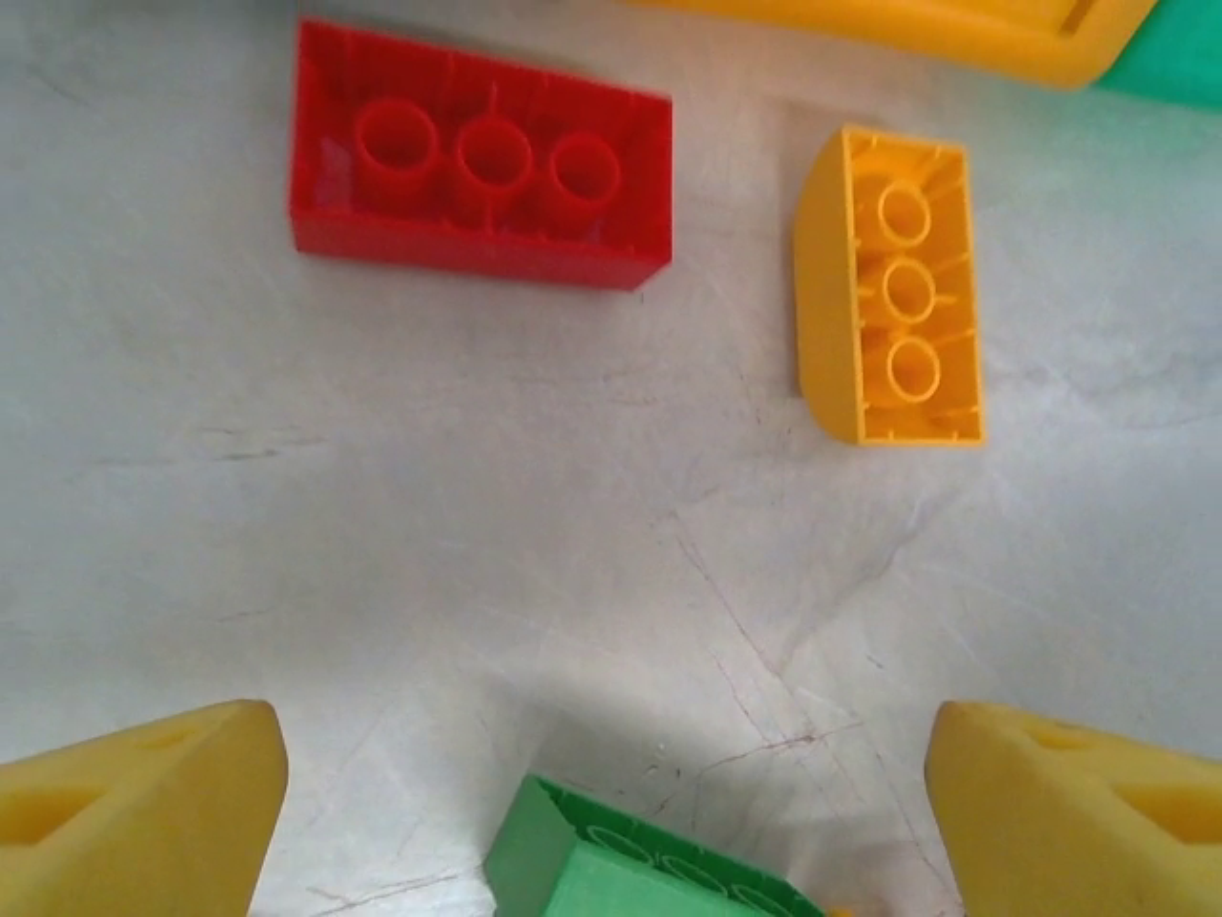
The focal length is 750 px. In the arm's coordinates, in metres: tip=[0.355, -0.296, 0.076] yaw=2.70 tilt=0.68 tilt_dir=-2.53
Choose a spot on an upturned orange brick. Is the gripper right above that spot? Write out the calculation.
Upturned orange brick: pixel (894, 287)
Where the gripper would land: (502, 680)
Error right in the image ≈ 0.077 m
Error up in the image ≈ 0.078 m
Image right, in the arm's axes = (cos(yaw), sin(yaw)) = (cos(2.70), sin(2.70)) = (-0.904, 0.427)
Image up, in the arm's axes = (-sin(yaw), cos(yaw)) = (-0.427, -0.904)
Move = error right * image right + error up * image up = 0.077 * (-0.904, 0.427) + 0.078 * (-0.427, -0.904) = (-0.103, -0.038) m
Target = tip + move = (0.355, -0.296) + (-0.103, -0.038) = (0.252, -0.334) m
Distance to move = sqrt((-0.103)^2 + (-0.038)^2) = 0.110 m
Lined up (within 0.02 m)? 0.110 >= 0.02, so no
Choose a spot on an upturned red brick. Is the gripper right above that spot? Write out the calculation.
Upturned red brick: pixel (482, 174)
Where the gripper would land: (502, 680)
Error right in the image ≈ -0.009 m
Error up in the image ≈ 0.090 m
Image right, in the arm's axes = (cos(yaw), sin(yaw)) = (cos(2.70), sin(2.70)) = (-0.904, 0.427)
Image up, in the arm's axes = (-sin(yaw), cos(yaw)) = (-0.427, -0.904)
Move = error right * image right + error up * image up = -0.009 * (-0.904, 0.427) + 0.090 * (-0.427, -0.904) = (-0.030, -0.085) m
Target = tip + move = (0.355, -0.296) + (-0.030, -0.085) = (0.325, -0.381) m
Distance to move = sqrt((-0.030)^2 + (-0.085)^2) = 0.090 m
Lined up (within 0.02 m)? 0.090 >= 0.02, so no
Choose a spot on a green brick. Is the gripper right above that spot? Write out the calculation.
Green brick: pixel (640, 870)
Where the gripper would land: (502, 680)
Error right in the image ≈ 0.014 m
Error up in the image ≈ -0.024 m
Image right, in the arm's axes = (cos(yaw), sin(yaw)) = (cos(2.70), sin(2.70)) = (-0.904, 0.427)
Image up, in the arm's axes = (-sin(yaw), cos(yaw)) = (-0.427, -0.904)
Move = error right * image right + error up * image up = 0.014 * (-0.904, 0.427) + (-0.024) * (-0.427, -0.904) = (-0.002, 0.028) m
Target = tip + move = (0.355, -0.296) + (-0.002, 0.028) = (0.353, -0.268) m
Distance to move = sqrt((-0.002)^2 + 0.028^2) = 0.028 m
Lined up (within 0.02 m)? 0.028 >= 0.02, so no
